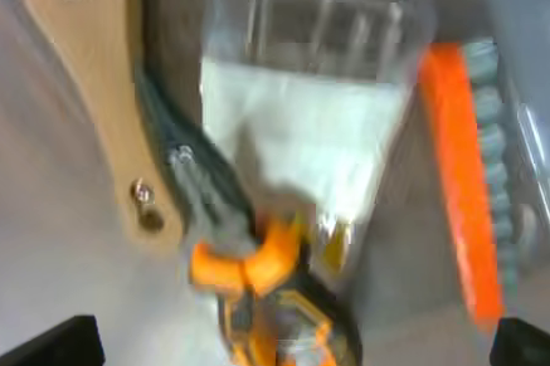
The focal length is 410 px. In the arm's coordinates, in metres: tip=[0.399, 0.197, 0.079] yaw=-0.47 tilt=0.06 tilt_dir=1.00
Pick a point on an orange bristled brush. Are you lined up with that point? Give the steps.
Orange bristled brush: at (461, 177)
Where the gripper would land: (291, 252)
Offset right in the image: about 0.064 m
Offset up in the image: about 0.016 m
Image right, in the arm's axes = (cos(yaw), sin(yaw)) = (cos(-0.47), sin(-0.47)) = (0.892, -0.453)
Image up, in the arm's axes = (-sin(yaw), cos(yaw)) = (0.453, 0.892)
Move = offset right * image right + offset up * image up = 0.064 * (0.892, -0.453) + 0.016 * (0.453, 0.892) = (0.064, -0.015) m
Goal = tip + move = (0.399, 0.197) + (0.064, -0.015) = (0.463, 0.182) m
Length of the move = sqrt(0.064^2 + (-0.015)^2) = 0.066 m
Lined up (within 0.02 m)? 0.066 >= 0.02, so no
